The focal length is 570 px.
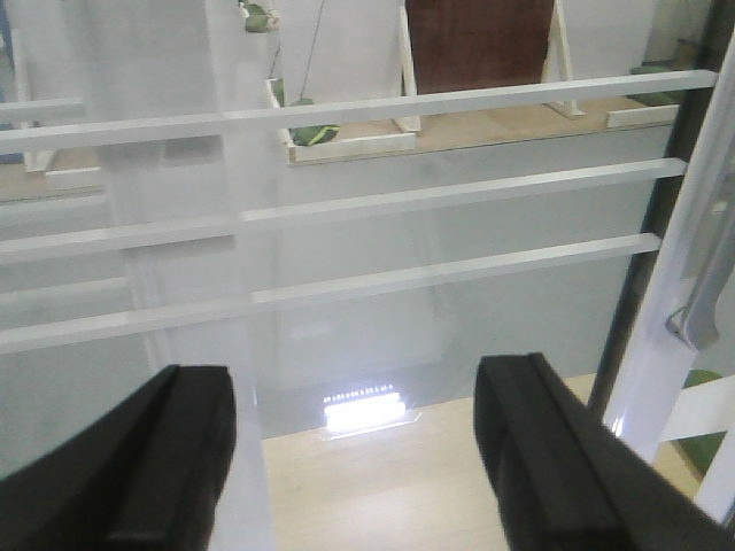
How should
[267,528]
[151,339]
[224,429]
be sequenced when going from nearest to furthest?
1. [224,429]
2. [151,339]
3. [267,528]

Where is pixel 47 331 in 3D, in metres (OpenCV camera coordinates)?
(-0.210, 0.053, 0.382)

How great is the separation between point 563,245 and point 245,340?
0.254 meters

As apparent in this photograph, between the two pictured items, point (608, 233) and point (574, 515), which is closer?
point (574, 515)

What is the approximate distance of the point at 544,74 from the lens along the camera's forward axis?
1.230 feet

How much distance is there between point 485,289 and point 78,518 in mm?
402

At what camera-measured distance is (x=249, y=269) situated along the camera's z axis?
0.389 metres

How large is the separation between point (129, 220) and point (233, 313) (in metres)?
0.097

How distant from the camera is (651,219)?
45.6 cm

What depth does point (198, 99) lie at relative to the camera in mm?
330

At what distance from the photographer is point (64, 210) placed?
342 mm

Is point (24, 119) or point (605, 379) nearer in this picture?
point (24, 119)

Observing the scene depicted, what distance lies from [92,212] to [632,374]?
480 mm

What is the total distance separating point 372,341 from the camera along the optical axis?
0.450 meters

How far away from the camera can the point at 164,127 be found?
326 mm

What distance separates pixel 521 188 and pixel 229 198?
8.12 inches

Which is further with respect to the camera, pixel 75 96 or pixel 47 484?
pixel 75 96

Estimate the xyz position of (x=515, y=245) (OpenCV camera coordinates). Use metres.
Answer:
(0.117, -0.006, 0.434)

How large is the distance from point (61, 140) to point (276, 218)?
13.2 cm

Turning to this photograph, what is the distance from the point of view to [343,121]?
0.353 m

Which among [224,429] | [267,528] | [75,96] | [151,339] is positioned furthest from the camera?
[267,528]

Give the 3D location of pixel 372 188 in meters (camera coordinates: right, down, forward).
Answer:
(0.008, -0.043, 0.383)

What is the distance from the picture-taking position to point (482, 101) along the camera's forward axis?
1.209ft
